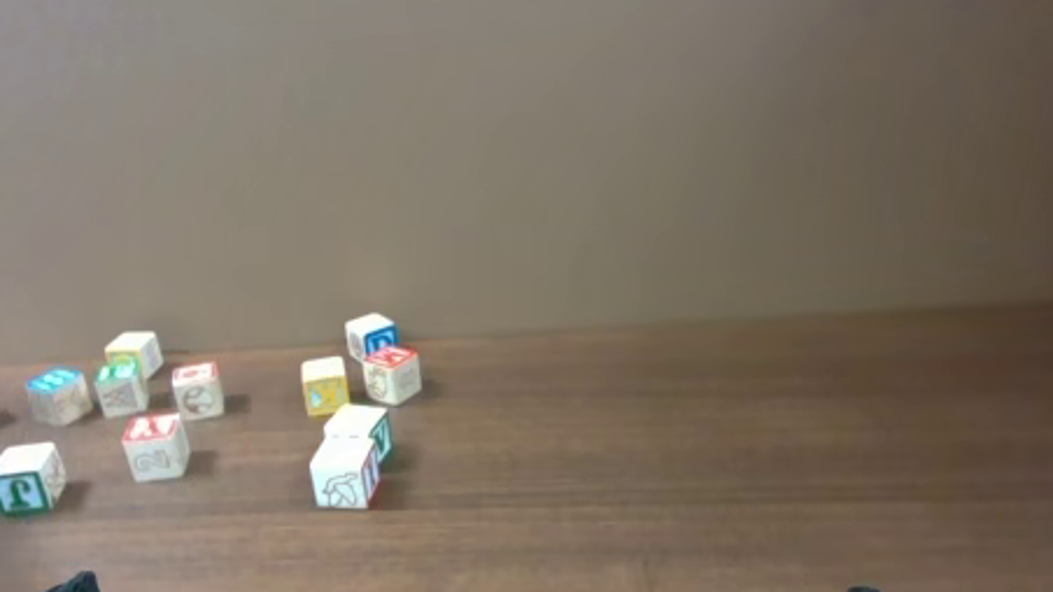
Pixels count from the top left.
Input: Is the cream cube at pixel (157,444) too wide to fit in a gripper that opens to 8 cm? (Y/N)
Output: N.
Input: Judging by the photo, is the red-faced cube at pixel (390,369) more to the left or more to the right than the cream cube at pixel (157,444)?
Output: Right.
